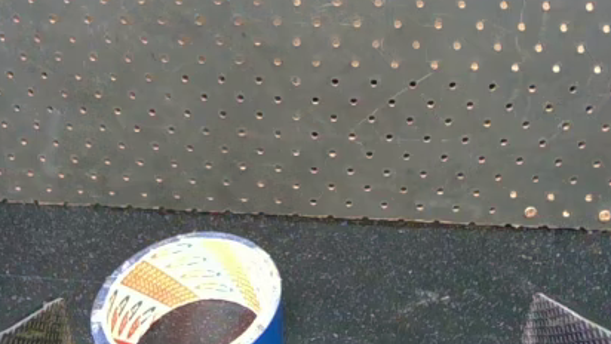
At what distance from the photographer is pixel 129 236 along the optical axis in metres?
0.347

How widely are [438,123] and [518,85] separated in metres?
0.055

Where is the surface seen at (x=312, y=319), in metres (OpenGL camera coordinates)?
(0.004, -0.086, -0.286)

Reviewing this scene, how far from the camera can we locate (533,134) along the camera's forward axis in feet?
1.058

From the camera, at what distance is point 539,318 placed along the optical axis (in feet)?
0.314

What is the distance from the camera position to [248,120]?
338mm

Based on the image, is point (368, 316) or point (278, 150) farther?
point (278, 150)

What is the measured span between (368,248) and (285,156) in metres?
0.086

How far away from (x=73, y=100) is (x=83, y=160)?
47mm

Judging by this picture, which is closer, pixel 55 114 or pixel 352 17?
pixel 352 17

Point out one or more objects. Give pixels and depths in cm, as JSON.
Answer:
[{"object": "tape roll", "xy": [187, 325], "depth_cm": 28.2}]

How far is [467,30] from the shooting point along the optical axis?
0.986ft

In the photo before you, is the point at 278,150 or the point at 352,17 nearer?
the point at 352,17

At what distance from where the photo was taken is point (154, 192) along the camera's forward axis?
36.7cm

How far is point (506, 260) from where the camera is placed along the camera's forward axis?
324 millimetres

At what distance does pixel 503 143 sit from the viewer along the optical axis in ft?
1.072

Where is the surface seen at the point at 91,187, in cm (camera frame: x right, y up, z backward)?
(-16.5, -1.2, -37.1)

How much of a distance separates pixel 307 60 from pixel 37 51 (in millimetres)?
189
